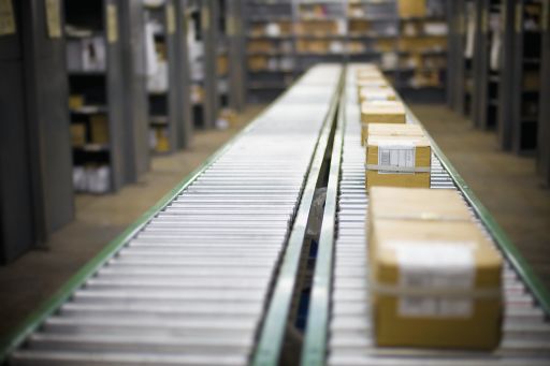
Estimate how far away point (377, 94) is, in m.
6.19
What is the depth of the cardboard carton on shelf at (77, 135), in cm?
802.3
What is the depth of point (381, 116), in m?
4.89
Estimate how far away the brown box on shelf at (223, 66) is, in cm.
1430.5
